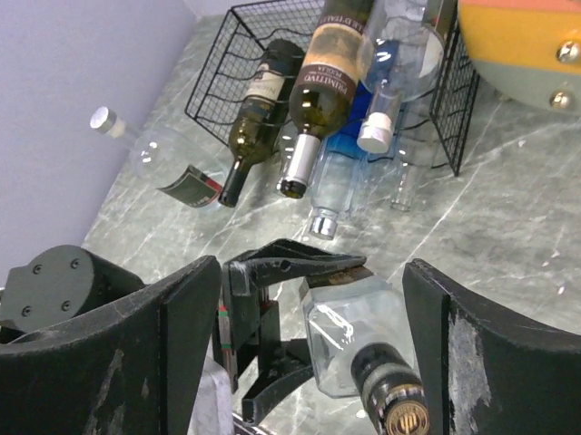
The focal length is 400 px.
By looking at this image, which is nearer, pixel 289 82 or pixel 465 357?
pixel 465 357

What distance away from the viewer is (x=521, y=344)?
5.7 cm

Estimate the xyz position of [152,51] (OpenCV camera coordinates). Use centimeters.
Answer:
(-31.0, -37.8, 92.1)

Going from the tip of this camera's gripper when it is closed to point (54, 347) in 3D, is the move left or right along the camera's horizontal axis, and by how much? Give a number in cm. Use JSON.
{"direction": "left", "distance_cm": 4.6}

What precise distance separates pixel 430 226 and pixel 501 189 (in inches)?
3.81

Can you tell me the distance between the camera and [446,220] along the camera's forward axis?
486mm

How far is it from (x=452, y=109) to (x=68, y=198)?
755 millimetres

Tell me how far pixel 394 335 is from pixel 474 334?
174mm

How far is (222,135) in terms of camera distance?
2.490ft

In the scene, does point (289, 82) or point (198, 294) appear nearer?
point (198, 294)

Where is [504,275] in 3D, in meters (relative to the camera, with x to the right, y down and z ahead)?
(0.245, 0.066, 0.429)

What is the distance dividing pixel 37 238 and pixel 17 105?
0.252 meters

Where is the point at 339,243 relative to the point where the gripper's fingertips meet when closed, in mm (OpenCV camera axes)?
(62, 18, 403)

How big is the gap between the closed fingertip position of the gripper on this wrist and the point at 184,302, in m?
0.051

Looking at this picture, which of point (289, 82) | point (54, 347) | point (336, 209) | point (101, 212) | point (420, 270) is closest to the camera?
point (54, 347)

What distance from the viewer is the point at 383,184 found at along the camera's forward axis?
1.805ft

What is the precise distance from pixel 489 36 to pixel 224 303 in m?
0.375

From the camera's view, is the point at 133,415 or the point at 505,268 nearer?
the point at 133,415

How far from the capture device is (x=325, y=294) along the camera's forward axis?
10.43 inches

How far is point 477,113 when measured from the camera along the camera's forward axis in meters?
0.514

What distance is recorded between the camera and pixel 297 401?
502 millimetres

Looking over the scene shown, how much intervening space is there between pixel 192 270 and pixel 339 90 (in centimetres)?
36.0

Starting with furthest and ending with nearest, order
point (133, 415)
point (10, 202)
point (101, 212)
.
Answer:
point (101, 212) > point (10, 202) > point (133, 415)

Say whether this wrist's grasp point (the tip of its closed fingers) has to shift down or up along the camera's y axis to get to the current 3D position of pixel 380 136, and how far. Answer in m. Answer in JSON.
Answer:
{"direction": "up", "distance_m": 0.098}

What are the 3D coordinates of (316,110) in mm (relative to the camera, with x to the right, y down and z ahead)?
(30, -122, 446)

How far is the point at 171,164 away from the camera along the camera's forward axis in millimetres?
594

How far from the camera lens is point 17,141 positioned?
2.485 ft
